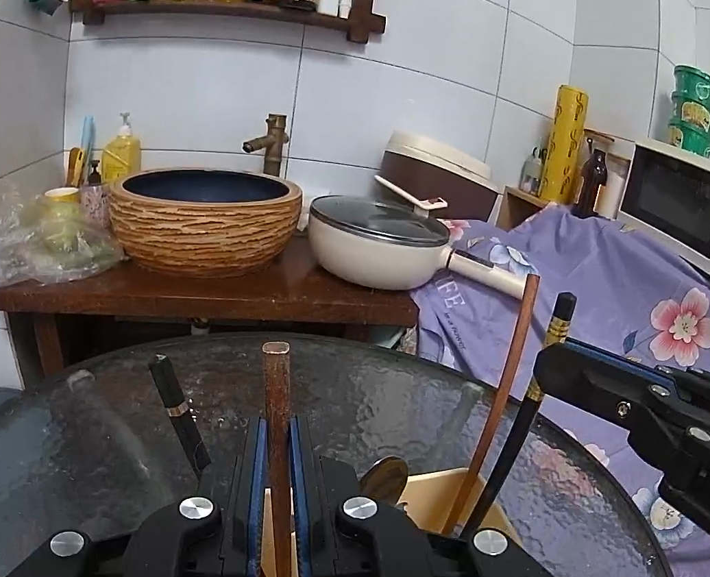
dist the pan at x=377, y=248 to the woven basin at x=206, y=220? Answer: ~28.9 centimetres
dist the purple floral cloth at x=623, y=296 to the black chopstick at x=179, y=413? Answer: ~95.4 centimetres
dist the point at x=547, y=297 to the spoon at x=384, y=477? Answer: ~72.5 centimetres
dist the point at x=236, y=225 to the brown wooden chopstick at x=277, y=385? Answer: ~58.8 centimetres
